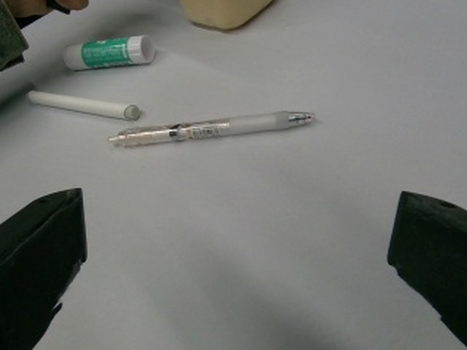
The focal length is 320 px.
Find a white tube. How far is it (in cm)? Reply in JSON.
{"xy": [110, 110], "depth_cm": 26.0}
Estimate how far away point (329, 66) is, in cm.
22.6
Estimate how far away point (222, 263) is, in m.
0.162
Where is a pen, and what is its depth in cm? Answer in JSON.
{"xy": [280, 120], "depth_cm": 20.0}
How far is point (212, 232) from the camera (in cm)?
17.4
